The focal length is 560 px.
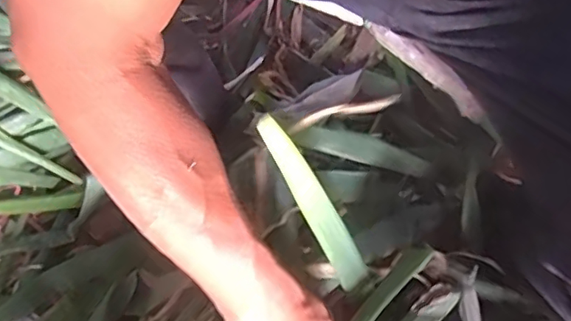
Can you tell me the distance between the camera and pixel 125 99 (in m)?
0.326

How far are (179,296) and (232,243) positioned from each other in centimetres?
22.7

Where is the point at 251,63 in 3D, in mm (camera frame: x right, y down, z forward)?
(-48, -139, 804)

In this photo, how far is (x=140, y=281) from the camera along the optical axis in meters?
0.663

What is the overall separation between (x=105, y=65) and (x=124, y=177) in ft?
0.235

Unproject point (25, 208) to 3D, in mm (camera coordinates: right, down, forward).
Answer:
(-336, 62, 725)

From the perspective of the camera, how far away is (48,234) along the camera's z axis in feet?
2.342

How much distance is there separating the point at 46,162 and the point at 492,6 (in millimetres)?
524

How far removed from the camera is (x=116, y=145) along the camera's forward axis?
335 mm

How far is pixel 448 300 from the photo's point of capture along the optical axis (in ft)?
1.662

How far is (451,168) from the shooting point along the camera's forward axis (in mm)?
691

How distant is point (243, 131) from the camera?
703 mm

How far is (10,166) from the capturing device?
665mm

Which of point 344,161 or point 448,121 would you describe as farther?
point 448,121

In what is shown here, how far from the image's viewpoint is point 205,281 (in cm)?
38.9

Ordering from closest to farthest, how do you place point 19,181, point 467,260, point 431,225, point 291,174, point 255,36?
point 291,174 → point 467,260 → point 431,225 → point 19,181 → point 255,36

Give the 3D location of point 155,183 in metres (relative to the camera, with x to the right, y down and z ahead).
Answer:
(-0.080, 0.014, 0.346)

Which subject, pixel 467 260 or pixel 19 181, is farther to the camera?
pixel 19 181

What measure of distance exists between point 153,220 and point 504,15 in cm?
28.6

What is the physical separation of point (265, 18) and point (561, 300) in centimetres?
57.8

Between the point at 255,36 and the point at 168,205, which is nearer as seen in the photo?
the point at 168,205

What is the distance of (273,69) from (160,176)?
1.573 feet

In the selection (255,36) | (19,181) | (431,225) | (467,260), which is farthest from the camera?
(255,36)
